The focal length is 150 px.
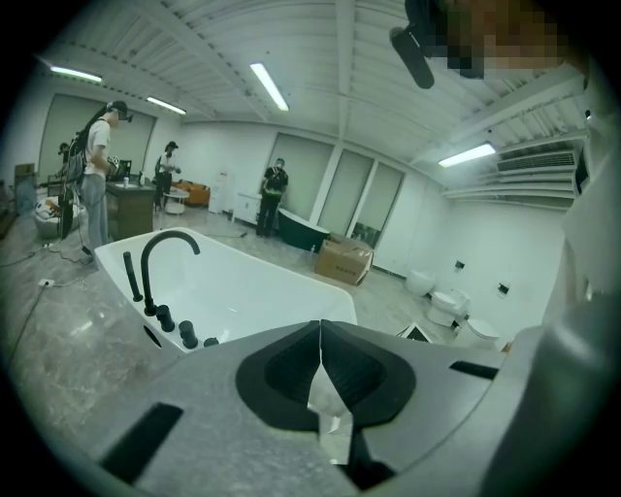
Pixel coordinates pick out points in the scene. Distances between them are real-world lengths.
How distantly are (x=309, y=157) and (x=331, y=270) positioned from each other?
276.3 centimetres

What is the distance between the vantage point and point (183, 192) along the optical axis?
2.694 m

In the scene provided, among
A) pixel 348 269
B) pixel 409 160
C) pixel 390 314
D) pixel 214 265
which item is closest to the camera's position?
pixel 214 265

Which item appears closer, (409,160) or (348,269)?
(348,269)

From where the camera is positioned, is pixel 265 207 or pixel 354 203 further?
pixel 354 203

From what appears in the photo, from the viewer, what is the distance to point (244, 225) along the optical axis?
3306mm

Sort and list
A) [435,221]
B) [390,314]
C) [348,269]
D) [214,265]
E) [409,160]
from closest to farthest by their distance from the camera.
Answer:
1. [214,265]
2. [390,314]
3. [348,269]
4. [409,160]
5. [435,221]

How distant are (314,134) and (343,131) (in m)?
0.810

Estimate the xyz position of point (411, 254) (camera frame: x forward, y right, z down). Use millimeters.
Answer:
(3333, 2419, 145)

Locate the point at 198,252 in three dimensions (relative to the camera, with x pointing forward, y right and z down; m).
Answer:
(0.434, -0.411, 0.013)

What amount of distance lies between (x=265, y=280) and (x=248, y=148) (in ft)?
12.977

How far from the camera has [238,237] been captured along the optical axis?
2.574m

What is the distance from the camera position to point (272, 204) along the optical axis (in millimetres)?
2846

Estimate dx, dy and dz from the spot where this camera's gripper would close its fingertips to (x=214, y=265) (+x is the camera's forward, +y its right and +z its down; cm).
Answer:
(83.6, -74.4, 6.7)

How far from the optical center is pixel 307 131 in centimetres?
303.5

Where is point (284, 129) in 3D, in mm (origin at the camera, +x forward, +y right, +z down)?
(3054, -784, -3007)

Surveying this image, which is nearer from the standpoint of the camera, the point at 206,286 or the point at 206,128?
the point at 206,286

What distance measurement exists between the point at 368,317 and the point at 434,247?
2957 mm

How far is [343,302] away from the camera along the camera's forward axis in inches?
35.30

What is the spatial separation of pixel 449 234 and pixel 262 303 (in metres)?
4.042

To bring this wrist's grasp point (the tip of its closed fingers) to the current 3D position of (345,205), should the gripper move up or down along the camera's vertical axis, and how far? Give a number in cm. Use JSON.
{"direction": "up", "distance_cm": 111.4}

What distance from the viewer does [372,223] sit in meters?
3.467

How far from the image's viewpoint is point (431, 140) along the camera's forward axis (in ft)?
5.975

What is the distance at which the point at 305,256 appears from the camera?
277.8 centimetres

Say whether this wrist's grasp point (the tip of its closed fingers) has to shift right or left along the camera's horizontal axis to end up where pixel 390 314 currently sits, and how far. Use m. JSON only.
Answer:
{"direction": "right", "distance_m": 1.032}

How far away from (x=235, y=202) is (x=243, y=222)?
0.560 meters

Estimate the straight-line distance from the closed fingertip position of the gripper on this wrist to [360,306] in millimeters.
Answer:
1928
